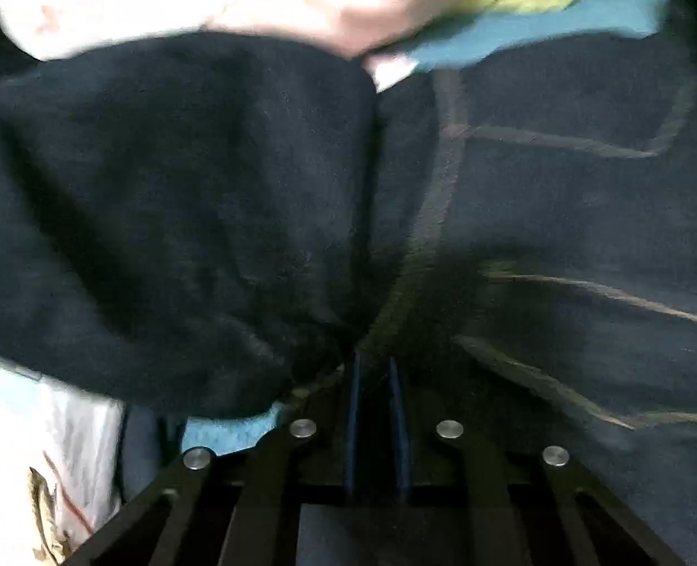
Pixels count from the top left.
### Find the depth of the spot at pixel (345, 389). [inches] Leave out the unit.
4

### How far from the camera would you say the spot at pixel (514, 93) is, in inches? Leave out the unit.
6

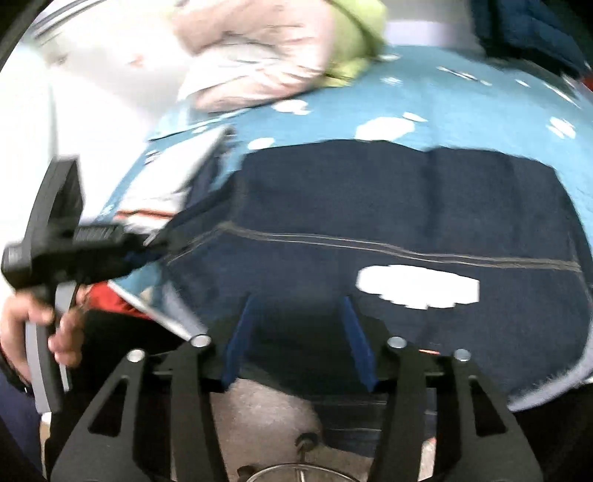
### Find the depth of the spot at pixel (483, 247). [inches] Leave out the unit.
7

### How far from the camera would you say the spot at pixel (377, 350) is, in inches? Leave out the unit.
3

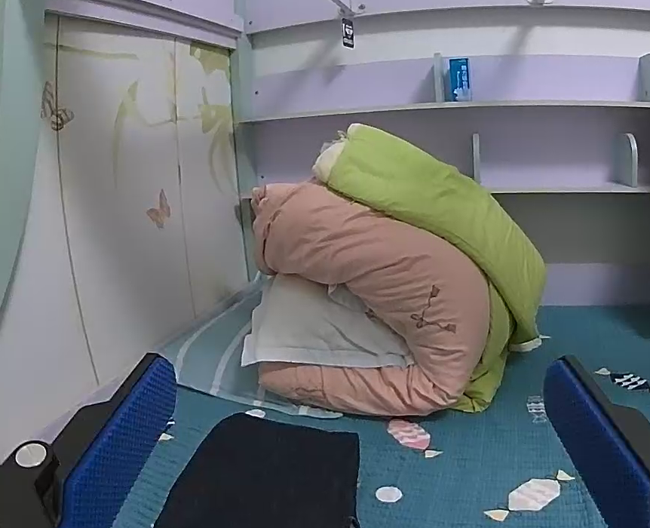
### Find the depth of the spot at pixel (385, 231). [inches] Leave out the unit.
36

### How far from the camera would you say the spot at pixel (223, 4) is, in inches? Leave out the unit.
50

